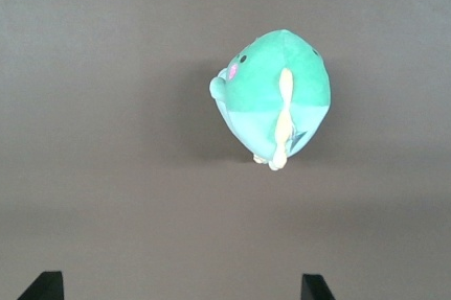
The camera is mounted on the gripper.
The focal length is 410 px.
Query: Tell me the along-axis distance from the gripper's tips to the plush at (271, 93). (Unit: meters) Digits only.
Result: 0.210
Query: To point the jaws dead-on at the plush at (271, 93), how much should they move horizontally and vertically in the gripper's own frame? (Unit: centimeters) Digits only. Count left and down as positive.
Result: [-6.5, -7.4]
